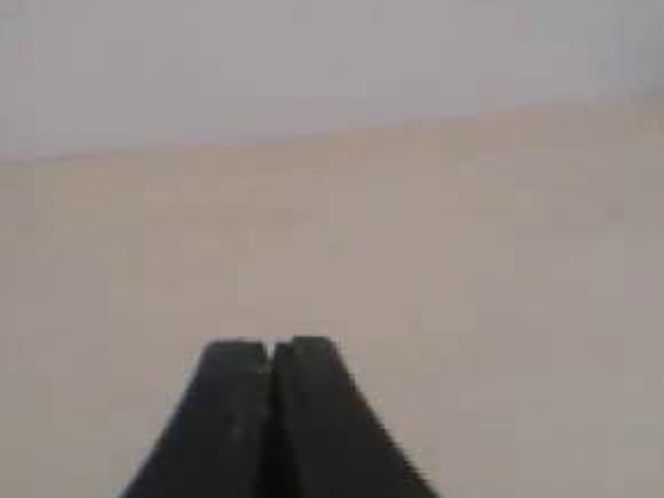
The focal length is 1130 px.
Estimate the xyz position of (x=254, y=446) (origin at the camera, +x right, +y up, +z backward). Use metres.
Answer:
(-0.006, -0.016, -0.096)

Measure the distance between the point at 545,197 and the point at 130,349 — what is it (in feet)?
0.80

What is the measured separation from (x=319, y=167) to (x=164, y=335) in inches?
6.88

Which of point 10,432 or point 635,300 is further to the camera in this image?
point 635,300

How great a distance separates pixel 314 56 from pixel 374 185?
90 millimetres

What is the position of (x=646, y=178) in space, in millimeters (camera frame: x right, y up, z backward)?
(172, 40, -639)

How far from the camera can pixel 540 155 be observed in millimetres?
669

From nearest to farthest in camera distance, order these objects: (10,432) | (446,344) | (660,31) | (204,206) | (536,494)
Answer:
(536,494) → (10,432) → (446,344) → (204,206) → (660,31)

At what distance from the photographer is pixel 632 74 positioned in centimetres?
70.8

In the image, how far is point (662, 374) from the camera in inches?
19.56

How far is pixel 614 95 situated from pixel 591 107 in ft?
0.05

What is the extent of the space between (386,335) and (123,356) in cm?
12.0

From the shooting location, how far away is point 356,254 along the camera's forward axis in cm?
59.0

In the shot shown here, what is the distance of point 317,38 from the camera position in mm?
668

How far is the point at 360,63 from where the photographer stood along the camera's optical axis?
0.68 metres

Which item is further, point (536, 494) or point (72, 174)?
point (72, 174)

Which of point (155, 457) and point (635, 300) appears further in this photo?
point (635, 300)

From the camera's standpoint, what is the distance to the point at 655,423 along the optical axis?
0.47 m

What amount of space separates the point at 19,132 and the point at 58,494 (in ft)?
0.97

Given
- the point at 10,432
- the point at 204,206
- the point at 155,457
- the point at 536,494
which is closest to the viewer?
the point at 155,457

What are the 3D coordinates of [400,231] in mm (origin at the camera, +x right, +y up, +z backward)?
(36, 9, -605)

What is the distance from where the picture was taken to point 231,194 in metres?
0.65

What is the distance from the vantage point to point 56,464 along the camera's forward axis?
46.6cm
